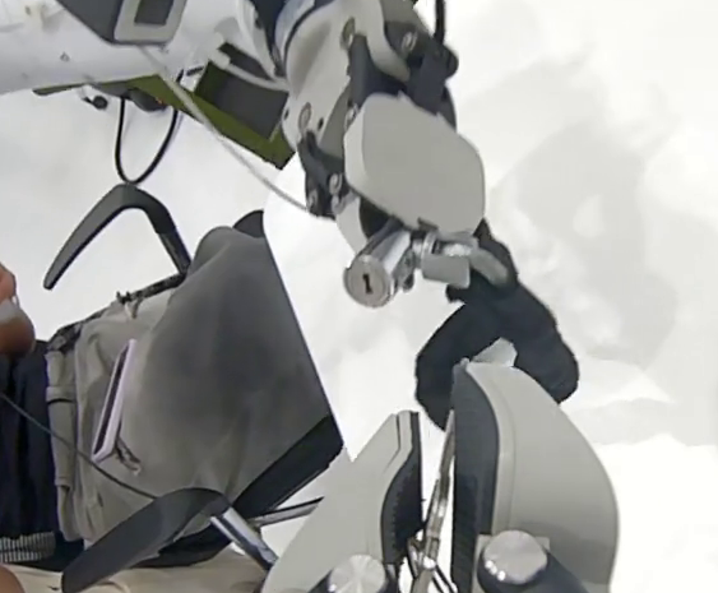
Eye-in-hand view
The difference in camera distance, the spot at (676, 296) minus the lock at (367, 276), is 13.0 cm.
From the spot at (644, 75) to the lock at (367, 276) it is 31.4 cm.
Of the spot at (278, 432) and the spot at (702, 295), the shallower in depth is the spot at (702, 295).
From the viewpoint, the spot at (644, 75) is farther than the spot at (304, 21) by approximately 12.9 cm.
In this image, the depth of the spot at (142, 8) is roughly 24.4 cm.
The camera depth at the spot at (130, 276) is 233.0 cm.
